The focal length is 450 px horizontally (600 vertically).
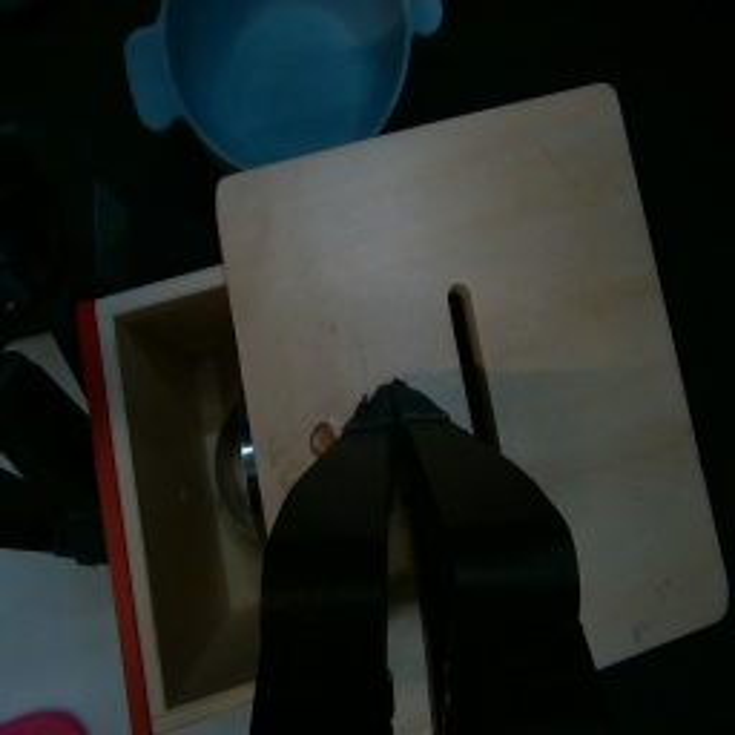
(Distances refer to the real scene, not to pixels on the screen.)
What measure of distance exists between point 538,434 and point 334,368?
0.219 feet

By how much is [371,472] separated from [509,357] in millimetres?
69

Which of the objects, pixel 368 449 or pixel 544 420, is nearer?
pixel 368 449

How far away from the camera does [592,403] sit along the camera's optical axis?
0.477ft

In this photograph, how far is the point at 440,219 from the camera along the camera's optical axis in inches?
5.59

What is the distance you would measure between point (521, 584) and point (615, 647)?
0.099 meters

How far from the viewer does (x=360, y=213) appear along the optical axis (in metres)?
0.140

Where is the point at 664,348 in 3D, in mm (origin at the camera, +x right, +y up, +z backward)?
(100, 5, -149)

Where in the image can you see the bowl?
(282,73)

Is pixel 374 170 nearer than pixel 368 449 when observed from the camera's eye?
No

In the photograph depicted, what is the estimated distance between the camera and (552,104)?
14.7cm

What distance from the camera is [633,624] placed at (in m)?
0.143

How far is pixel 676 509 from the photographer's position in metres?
0.147

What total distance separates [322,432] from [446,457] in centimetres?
4.9

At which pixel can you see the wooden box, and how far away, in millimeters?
(486, 320), 143 millimeters

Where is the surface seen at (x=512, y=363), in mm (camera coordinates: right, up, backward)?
(47, 1, -143)

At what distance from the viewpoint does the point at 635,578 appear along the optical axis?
14.4cm

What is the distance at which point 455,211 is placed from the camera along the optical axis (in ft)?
0.468
